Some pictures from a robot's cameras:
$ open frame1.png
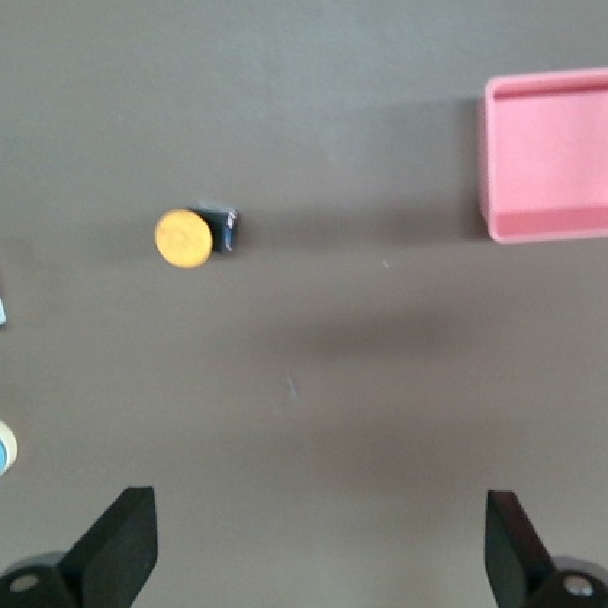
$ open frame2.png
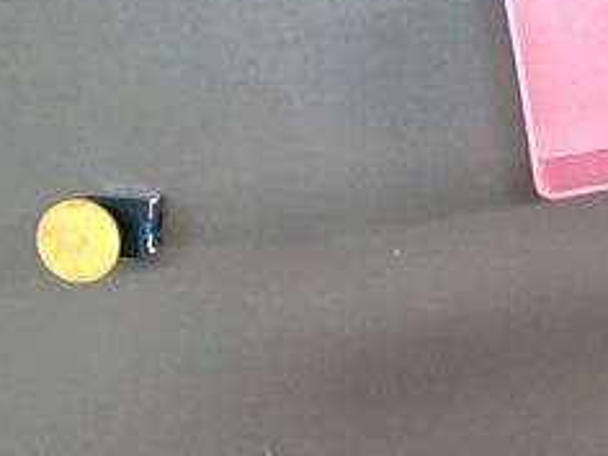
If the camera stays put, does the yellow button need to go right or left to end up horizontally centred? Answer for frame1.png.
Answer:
right
